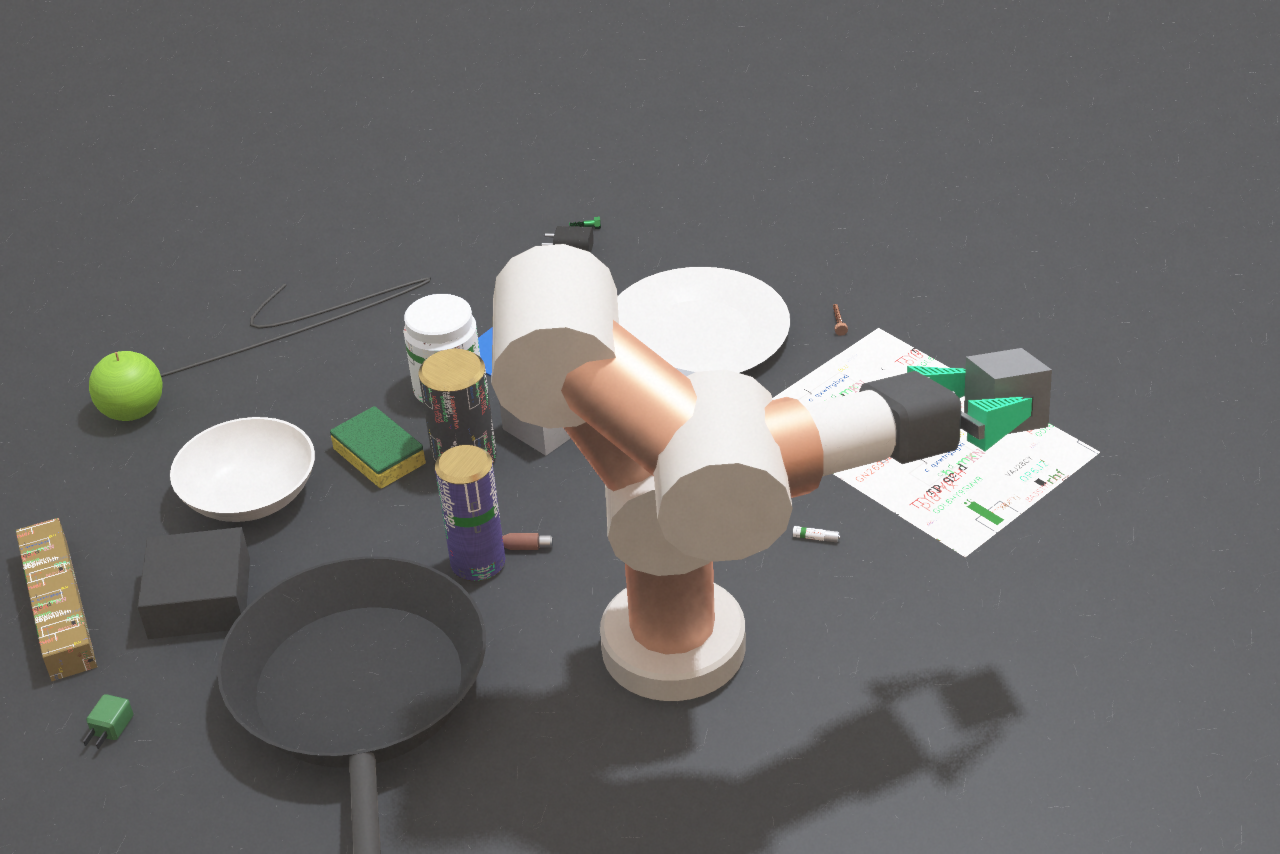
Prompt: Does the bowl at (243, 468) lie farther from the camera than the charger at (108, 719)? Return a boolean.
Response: true

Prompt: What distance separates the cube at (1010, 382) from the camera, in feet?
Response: roughly 5.0 ft

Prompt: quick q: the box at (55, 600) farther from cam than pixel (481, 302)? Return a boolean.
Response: false

